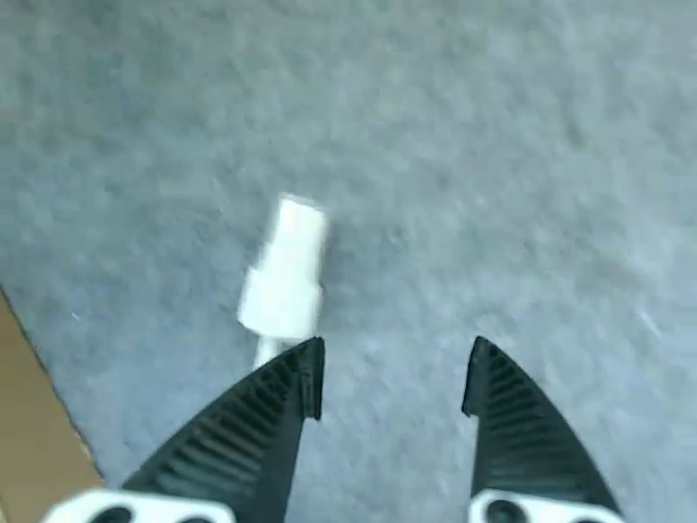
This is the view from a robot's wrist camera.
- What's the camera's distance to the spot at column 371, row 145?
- The spot at column 371, row 145 sits about 15.3 cm away.
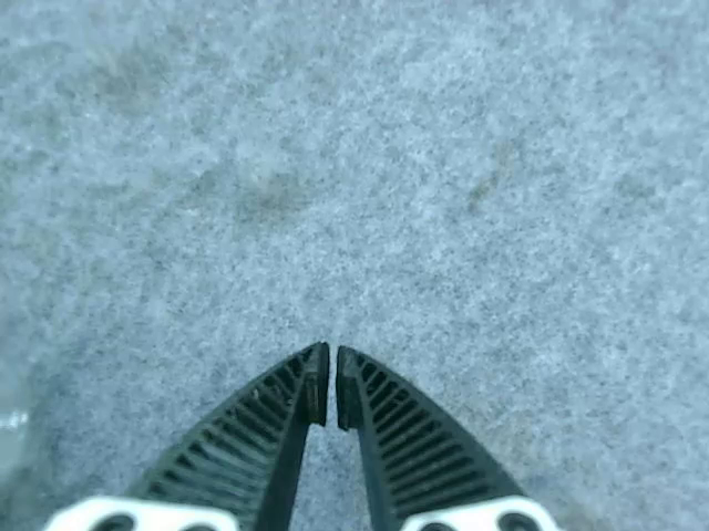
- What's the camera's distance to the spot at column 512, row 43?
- The spot at column 512, row 43 sits about 14.7 cm away.
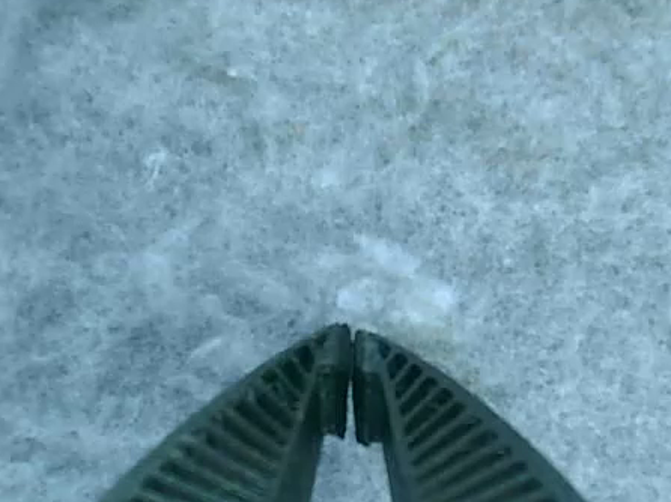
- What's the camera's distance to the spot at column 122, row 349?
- The spot at column 122, row 349 sits about 14.5 cm away.
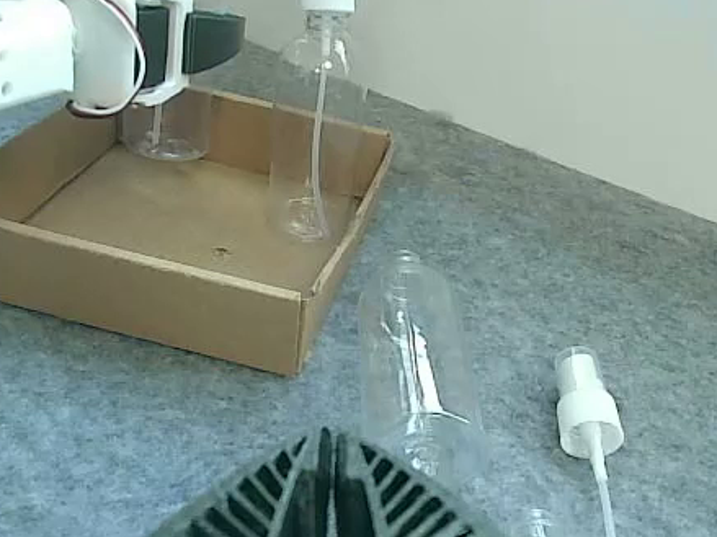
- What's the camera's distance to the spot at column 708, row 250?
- The spot at column 708, row 250 sits about 40.2 cm away.
